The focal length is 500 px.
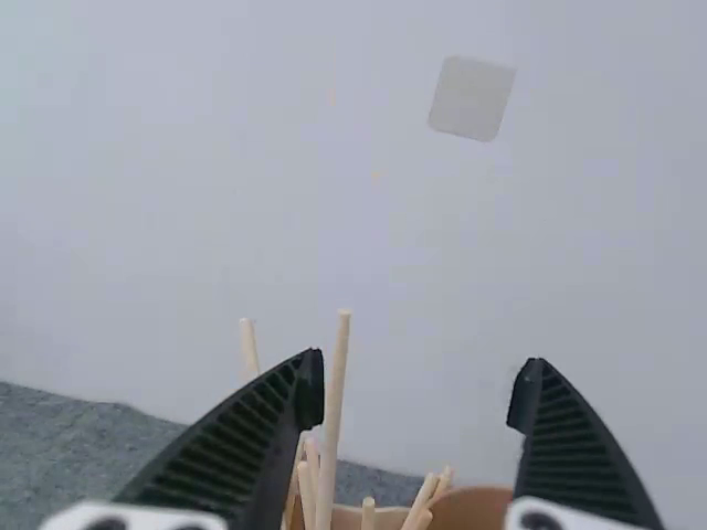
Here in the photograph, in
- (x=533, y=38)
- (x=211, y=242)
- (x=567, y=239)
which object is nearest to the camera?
(x=533, y=38)

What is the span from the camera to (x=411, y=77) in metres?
0.373

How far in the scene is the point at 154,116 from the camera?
41.6 centimetres

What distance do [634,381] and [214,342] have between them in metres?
0.388

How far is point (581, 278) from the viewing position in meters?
0.412

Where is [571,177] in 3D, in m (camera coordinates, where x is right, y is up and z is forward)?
(0.159, 0.068, 0.384)

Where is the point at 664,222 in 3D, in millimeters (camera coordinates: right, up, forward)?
(231, 33, 385)

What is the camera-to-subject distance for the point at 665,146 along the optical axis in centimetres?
36.6

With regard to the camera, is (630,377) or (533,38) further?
(630,377)

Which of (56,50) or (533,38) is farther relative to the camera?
(56,50)

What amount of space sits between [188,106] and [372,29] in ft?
0.531

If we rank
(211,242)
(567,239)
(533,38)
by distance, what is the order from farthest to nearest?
1. (211,242)
2. (567,239)
3. (533,38)

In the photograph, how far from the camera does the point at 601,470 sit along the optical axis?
0.084m

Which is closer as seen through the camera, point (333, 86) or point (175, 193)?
point (333, 86)

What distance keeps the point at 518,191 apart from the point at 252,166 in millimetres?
220

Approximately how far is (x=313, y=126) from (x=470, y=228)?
0.152 metres

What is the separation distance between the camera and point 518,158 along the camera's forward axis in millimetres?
383

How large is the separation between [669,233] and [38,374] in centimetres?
62.0

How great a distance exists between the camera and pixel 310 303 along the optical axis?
0.460m

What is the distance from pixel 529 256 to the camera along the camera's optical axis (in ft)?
1.353

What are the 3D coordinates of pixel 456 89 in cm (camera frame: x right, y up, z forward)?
(6.8, 13.0, 37.0)

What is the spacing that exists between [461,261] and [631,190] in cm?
13.9

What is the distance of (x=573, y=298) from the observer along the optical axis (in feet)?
1.375
